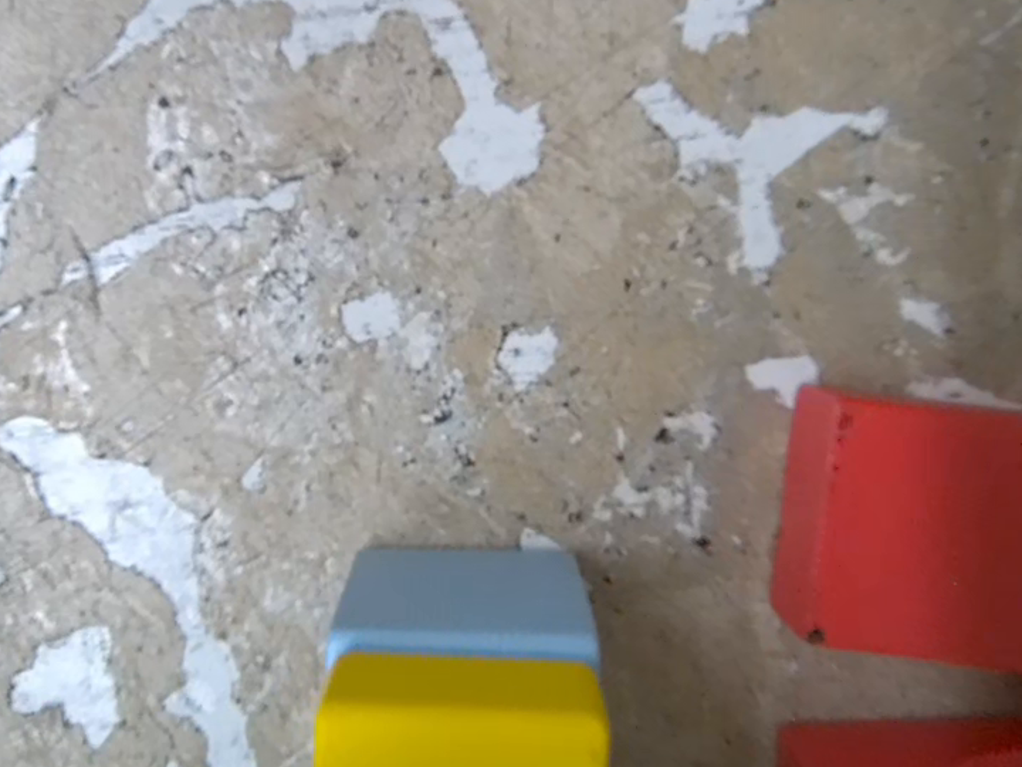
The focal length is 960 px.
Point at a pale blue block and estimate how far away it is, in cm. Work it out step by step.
Position in the image: (501, 605)
Endpoints: (338, 608), (591, 610)
Apparent span = sqrt((591 - 338)**2 + (610 - 608)**2) = 253 px
Physical span ~ 2.9 cm
Distance = focal length * physical span / apparent span = 960 * 2.9 / 253 = 11.0 cm
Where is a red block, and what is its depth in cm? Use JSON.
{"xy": [984, 540], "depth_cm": 11.7}
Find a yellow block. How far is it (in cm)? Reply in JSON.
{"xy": [464, 753], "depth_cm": 8.9}
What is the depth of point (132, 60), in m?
0.129
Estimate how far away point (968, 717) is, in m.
0.133
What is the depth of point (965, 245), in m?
0.128
